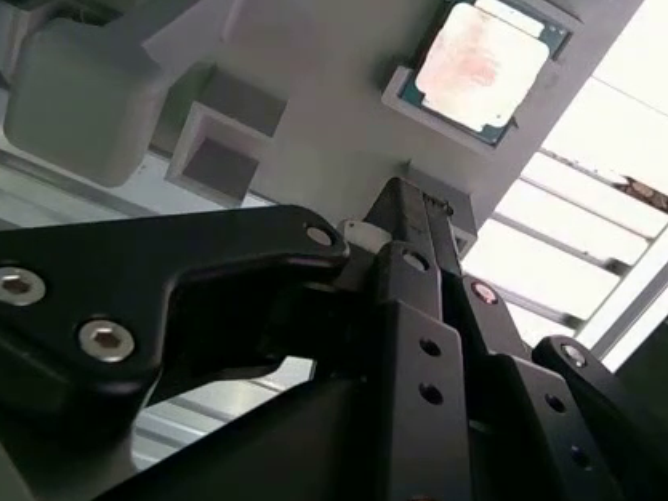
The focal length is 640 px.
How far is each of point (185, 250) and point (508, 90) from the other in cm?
19.3

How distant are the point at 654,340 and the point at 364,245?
1.389 m

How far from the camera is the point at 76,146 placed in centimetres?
14.3

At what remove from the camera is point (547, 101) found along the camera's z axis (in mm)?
267

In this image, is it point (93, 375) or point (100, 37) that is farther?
point (100, 37)

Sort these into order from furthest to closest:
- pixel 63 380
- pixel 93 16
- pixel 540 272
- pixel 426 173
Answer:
pixel 540 272 → pixel 426 173 → pixel 93 16 → pixel 63 380

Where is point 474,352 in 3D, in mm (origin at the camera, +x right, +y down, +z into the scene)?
(25, 18, 111)

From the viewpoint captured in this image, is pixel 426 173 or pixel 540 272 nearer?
pixel 426 173

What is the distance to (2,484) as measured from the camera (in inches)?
2.73

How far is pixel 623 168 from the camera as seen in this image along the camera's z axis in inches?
11.35

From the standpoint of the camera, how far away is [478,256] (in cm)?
31.9

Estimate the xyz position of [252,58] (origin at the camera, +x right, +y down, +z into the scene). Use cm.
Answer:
(-3.4, -8.1, 27.0)

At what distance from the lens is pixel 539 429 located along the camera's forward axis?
87mm

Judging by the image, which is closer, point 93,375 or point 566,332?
point 93,375

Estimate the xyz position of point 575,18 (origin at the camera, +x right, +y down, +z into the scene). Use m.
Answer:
(0.094, -0.090, 0.241)

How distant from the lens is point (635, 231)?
1.006ft

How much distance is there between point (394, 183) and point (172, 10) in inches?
3.09

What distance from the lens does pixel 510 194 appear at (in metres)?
0.300

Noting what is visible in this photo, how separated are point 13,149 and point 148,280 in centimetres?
26.4

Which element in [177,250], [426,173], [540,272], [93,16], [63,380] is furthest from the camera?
[540,272]

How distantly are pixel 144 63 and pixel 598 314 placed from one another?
0.901 ft

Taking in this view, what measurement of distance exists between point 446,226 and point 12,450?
112 mm

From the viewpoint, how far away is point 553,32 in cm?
24.2
